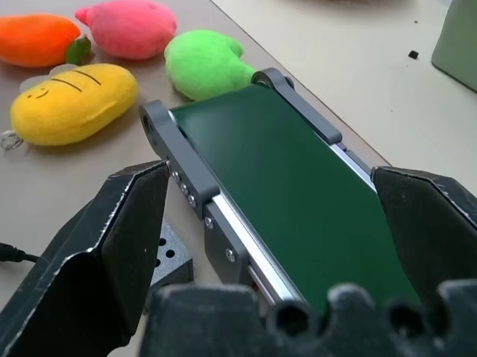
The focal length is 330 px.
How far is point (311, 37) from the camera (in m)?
0.461
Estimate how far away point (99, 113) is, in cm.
27.3
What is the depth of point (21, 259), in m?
0.211
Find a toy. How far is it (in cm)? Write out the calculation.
Pixel: (133, 28)
Edge pixels: (89, 28), (176, 28)
Span in the image = 176 − 89 = 87 px
Physical span ≈ 9.0 cm
Depth = focal length × physical span / span in the image = 330 × 9.0 / 87 = 34.1 cm
